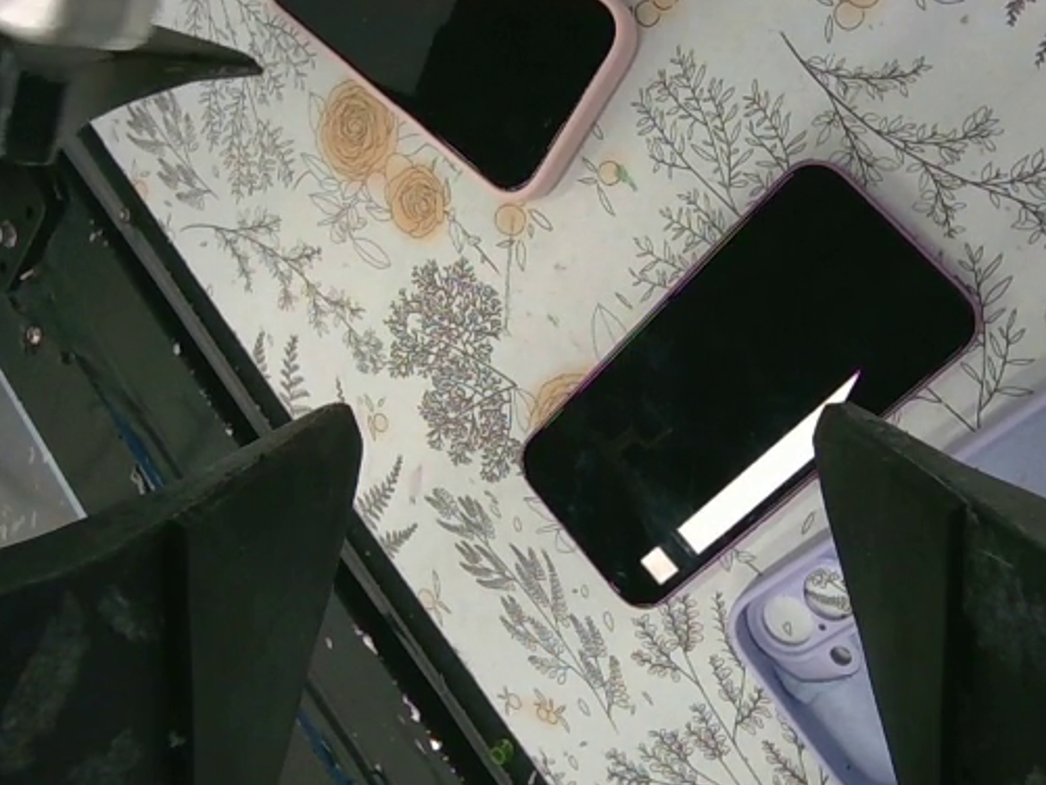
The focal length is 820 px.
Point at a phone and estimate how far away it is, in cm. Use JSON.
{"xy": [817, 307], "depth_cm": 23.8}
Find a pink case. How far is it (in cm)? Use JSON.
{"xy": [608, 78], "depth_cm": 26.2}
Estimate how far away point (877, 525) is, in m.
0.12
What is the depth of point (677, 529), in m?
0.26
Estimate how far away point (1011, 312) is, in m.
0.22
